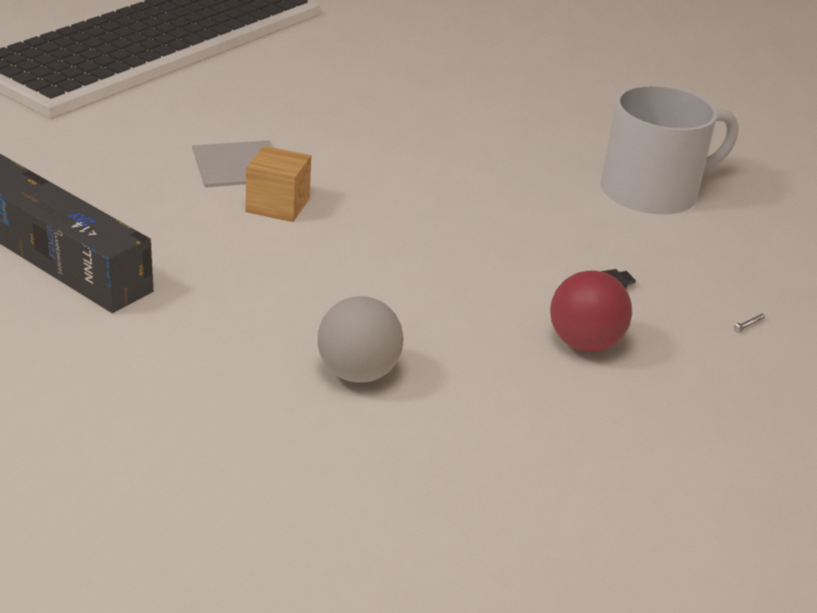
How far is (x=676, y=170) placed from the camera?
1011mm

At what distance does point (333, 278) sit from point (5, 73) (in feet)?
1.357

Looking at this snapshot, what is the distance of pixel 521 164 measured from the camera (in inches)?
42.82

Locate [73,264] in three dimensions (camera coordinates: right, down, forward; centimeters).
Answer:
(-23.4, -2.9, 86.5)

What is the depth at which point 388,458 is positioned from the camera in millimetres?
762

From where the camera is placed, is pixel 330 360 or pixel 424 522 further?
pixel 330 360

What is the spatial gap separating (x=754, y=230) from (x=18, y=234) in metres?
0.584

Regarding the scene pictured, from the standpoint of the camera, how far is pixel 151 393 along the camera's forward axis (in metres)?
0.794

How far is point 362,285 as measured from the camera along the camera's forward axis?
91.4 cm

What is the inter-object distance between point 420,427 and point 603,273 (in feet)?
0.568

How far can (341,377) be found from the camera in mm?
810

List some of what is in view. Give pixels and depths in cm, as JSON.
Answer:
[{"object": "keyboard", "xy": [134, 48], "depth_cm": 118.2}, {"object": "cube", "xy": [278, 183], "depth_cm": 96.2}]

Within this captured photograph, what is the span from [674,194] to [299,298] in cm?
33.8

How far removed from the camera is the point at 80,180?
1.006m

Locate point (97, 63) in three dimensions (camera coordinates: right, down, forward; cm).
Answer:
(-29.0, -22.7, 115.2)

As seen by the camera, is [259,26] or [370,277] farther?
[259,26]

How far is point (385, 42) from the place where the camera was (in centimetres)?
128.1

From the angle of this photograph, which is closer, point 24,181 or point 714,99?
point 24,181
